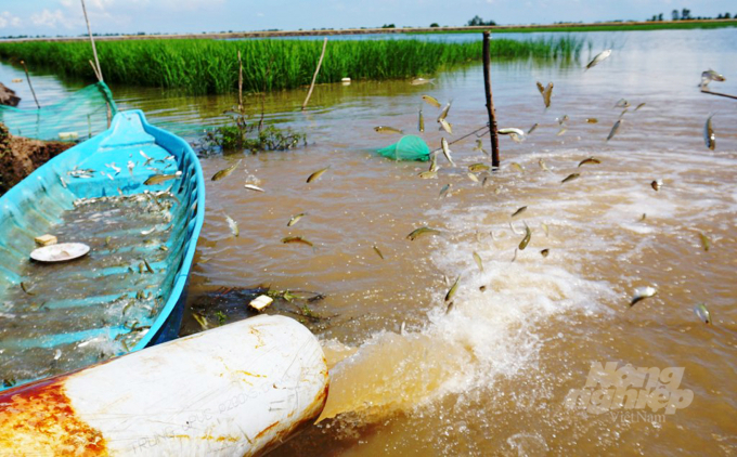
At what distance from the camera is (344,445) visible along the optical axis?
2646mm

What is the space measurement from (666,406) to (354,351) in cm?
198

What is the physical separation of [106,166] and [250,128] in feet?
14.6

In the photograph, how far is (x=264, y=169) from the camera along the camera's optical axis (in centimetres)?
816

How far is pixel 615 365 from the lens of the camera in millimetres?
3230

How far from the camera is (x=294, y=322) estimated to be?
2543 mm

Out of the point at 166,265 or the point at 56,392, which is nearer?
the point at 56,392

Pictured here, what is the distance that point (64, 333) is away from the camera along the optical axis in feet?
11.1

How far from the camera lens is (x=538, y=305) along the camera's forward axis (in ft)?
13.0

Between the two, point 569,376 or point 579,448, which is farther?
point 569,376

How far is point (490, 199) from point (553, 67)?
68.7 ft

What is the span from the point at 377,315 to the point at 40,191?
411cm

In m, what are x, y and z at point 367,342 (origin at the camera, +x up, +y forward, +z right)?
(-0.86, 3.56, 0.00)

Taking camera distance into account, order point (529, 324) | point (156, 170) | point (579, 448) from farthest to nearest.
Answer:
point (156, 170), point (529, 324), point (579, 448)

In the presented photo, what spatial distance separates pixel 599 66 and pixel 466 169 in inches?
860

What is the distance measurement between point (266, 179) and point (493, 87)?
13336 mm

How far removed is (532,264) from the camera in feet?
15.3

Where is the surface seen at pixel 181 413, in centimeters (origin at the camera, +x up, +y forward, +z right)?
(-72, 185, -73)

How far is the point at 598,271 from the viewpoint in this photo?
4.48 meters

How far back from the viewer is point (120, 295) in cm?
385

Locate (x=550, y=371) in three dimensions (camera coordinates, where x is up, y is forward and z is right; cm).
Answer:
(-96, 318, 121)

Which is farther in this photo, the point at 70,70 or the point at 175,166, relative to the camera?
the point at 70,70

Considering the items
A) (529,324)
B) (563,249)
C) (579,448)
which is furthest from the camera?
(563,249)
